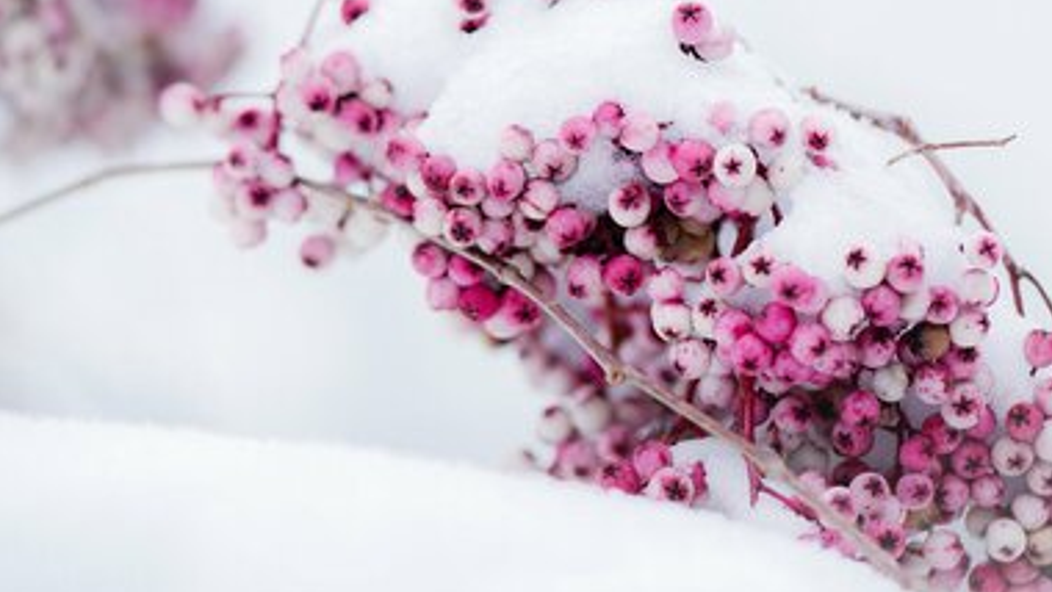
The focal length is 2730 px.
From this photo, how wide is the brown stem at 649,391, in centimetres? 0.3
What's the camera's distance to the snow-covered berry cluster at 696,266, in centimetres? 44.2
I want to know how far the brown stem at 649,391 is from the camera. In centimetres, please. 41.3
